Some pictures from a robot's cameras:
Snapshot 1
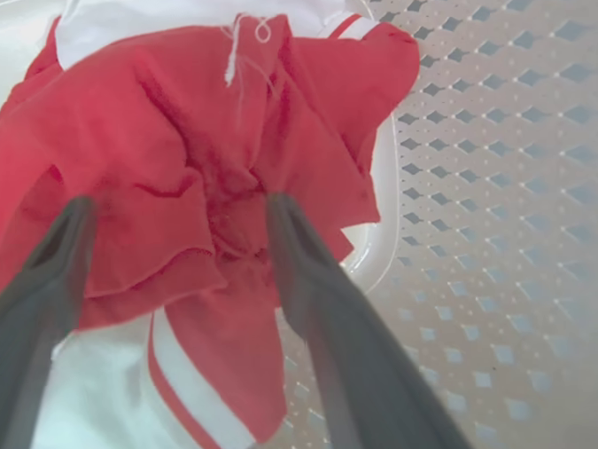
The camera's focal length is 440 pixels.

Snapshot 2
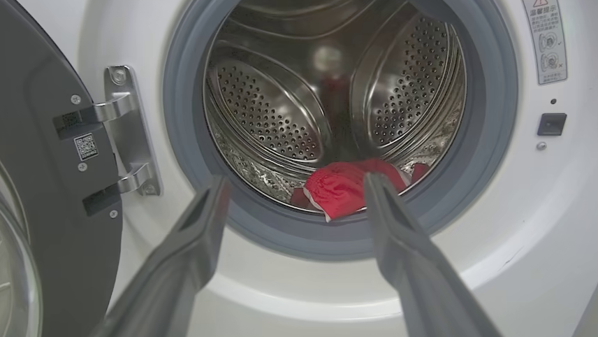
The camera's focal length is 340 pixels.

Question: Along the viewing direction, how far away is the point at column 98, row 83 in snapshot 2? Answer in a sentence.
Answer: Its depth is about 13.1 inches.

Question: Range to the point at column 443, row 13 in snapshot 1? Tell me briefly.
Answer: 7.7 inches or so.

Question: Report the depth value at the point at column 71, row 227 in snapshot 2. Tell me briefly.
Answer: About 11.7 inches from the camera.

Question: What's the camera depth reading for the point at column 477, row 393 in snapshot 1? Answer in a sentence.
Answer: Its depth is about 7.6 inches.

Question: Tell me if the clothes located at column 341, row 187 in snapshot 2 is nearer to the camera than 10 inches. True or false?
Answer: False.

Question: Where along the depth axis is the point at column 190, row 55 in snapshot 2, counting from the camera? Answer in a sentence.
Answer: It's about 12.6 inches away.

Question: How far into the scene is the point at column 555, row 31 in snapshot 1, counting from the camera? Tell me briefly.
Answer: Maybe 6.4 inches.

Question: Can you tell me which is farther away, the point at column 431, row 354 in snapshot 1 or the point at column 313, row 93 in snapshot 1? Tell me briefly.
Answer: Farther: the point at column 431, row 354 in snapshot 1

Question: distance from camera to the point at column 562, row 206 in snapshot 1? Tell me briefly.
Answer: Roughly 7.1 inches.

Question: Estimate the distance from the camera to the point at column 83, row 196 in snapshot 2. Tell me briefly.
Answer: Looks like 11.9 inches.

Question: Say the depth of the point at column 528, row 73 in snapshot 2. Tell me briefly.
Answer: Looks like 12.0 inches.

